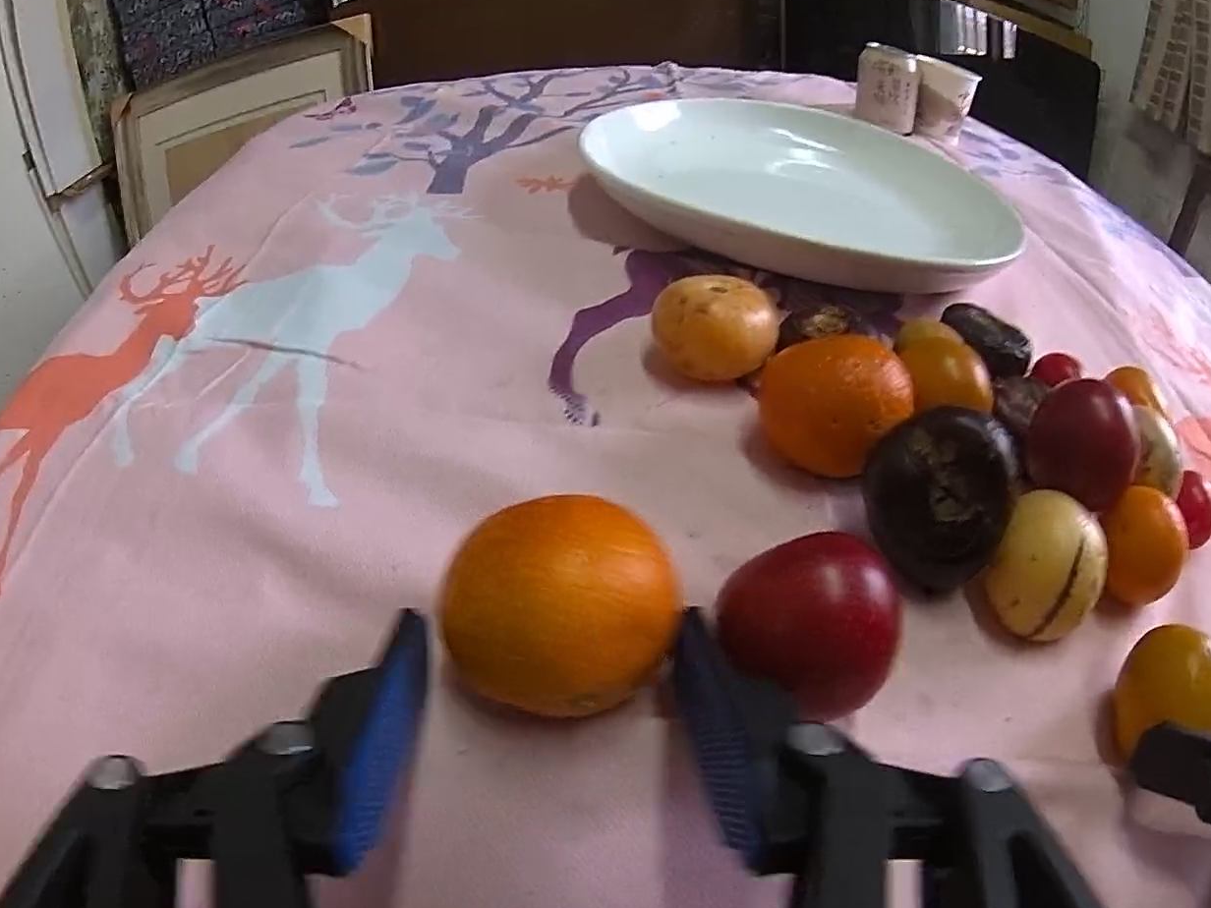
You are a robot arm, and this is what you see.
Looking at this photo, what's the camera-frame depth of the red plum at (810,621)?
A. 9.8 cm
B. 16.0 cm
A. 9.8 cm
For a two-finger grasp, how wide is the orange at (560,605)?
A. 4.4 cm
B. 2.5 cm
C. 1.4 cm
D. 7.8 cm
A. 4.4 cm
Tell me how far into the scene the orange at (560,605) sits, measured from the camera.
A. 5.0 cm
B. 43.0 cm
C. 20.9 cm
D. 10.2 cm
D. 10.2 cm
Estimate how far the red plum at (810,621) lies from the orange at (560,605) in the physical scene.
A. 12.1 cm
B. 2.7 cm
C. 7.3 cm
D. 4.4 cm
D. 4.4 cm
